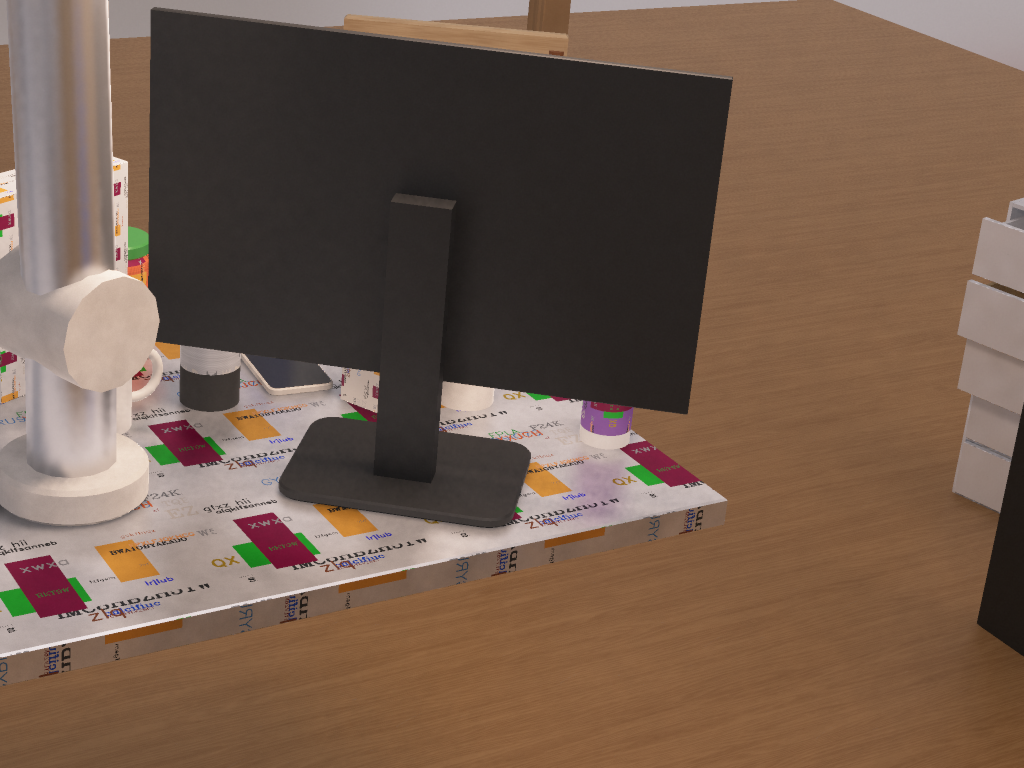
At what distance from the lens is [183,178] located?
174.7 centimetres

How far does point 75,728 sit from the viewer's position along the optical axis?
9.583ft

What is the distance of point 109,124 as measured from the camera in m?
1.60

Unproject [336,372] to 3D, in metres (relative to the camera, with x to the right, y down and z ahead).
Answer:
(-0.185, -0.012, 2.040)

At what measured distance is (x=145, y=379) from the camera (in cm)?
198.4

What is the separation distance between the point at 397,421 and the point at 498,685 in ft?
4.66

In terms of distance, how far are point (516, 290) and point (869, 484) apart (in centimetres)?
230.9

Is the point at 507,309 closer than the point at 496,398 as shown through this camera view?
Yes

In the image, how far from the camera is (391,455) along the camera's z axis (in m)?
1.80

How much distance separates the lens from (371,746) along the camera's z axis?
2.94 m

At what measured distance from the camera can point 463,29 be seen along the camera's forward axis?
3606 mm

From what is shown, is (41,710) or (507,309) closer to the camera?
(507,309)

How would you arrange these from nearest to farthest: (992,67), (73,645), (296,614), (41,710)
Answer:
(73,645) < (296,614) < (41,710) < (992,67)

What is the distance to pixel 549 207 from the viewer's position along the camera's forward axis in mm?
1709

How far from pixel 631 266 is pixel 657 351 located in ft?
0.28

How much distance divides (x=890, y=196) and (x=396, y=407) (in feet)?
13.57

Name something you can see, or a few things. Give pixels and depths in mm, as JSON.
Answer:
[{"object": "monitor", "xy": [429, 235], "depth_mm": 1707}]

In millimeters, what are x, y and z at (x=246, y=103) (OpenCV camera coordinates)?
(-235, -248, 1711)
